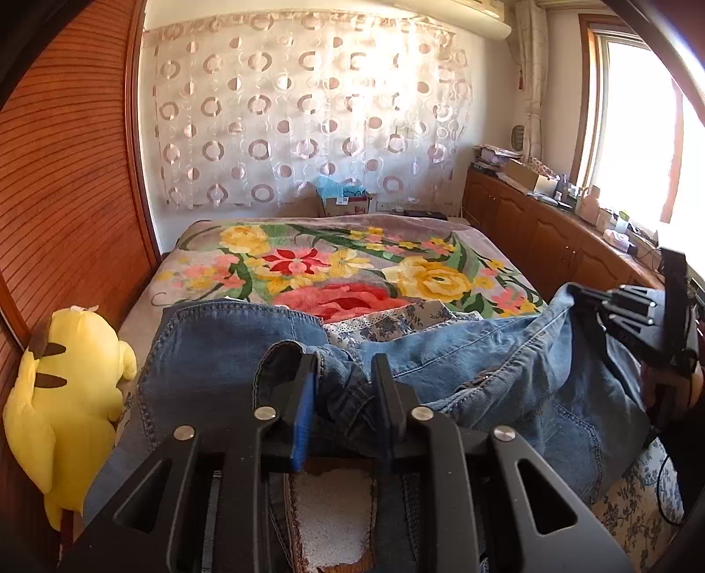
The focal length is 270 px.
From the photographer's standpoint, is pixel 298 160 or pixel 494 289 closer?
pixel 494 289

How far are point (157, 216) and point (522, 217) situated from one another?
8.266 feet

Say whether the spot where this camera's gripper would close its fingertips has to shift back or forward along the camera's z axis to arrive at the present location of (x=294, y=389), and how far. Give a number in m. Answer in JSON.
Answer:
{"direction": "back", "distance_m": 0.045}

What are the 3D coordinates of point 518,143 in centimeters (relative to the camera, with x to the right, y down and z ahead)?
(133.8, -117.7, 154.6)

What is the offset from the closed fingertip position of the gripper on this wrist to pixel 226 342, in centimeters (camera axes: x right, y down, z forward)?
(-9.0, 0.0, 6.1)

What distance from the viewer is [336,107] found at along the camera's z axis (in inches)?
57.42

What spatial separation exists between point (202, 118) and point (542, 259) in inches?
89.51

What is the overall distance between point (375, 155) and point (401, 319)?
1.48 m

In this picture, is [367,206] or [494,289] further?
[367,206]

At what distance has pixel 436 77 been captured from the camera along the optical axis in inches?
53.52

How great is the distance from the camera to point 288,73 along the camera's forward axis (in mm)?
1249

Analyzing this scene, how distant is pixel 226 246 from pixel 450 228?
1041mm

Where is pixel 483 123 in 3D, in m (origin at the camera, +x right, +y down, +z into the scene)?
(1.063, -1.333, 1.590)

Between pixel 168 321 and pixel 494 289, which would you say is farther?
pixel 494 289

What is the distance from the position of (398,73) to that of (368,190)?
0.90 m

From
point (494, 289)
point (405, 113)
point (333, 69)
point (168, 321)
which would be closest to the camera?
point (168, 321)

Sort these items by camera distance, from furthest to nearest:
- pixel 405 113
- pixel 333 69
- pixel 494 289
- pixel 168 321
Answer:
pixel 405 113
pixel 333 69
pixel 494 289
pixel 168 321

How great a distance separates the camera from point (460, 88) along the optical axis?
141.3cm

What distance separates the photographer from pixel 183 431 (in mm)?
61

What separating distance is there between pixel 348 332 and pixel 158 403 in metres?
0.49

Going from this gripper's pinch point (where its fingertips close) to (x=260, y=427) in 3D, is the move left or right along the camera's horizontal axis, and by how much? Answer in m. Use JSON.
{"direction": "left", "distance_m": 0.023}

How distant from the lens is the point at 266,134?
1.47 meters

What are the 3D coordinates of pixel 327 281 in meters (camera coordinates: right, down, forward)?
(-0.057, -0.044, 0.840)

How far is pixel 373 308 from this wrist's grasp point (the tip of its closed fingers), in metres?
0.62

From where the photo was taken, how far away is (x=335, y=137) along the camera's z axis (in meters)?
1.59

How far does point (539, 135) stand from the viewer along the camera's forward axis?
1.33 m

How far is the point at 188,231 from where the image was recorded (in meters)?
1.07
